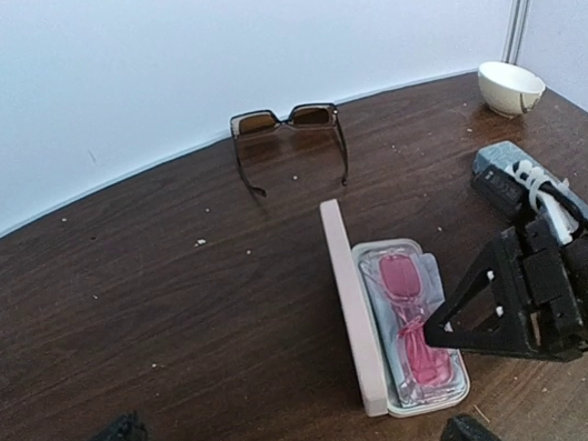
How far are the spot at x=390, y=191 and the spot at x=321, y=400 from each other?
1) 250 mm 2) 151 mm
1
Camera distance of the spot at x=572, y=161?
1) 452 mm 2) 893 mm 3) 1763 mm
1
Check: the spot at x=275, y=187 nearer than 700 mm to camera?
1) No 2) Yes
2
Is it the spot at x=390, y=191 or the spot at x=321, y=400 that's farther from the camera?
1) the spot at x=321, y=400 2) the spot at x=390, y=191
2
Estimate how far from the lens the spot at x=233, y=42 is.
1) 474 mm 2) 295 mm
1
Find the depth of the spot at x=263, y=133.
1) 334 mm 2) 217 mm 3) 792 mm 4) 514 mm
4
